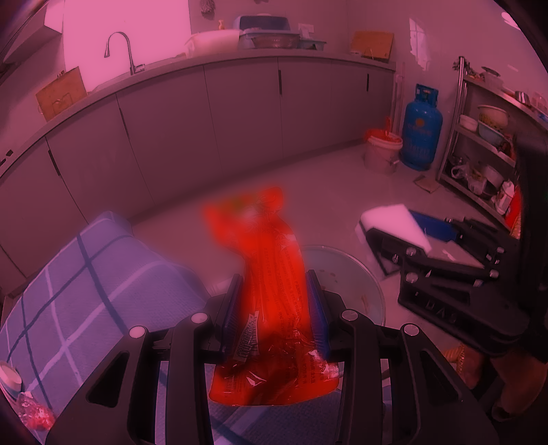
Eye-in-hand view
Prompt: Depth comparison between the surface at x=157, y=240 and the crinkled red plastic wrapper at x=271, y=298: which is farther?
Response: surface at x=157, y=240

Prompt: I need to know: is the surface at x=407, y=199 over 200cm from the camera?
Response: no

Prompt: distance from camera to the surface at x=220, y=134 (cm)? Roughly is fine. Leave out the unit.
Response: 101

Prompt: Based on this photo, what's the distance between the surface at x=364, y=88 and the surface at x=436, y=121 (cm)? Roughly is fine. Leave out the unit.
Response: 61

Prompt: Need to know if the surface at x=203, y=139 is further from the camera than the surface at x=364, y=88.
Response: no

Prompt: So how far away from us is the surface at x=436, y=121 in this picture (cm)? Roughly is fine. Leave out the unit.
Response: 101

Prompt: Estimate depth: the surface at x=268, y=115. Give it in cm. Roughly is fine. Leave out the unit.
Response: 108

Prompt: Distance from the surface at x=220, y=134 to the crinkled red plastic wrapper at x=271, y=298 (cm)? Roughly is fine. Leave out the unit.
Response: 107

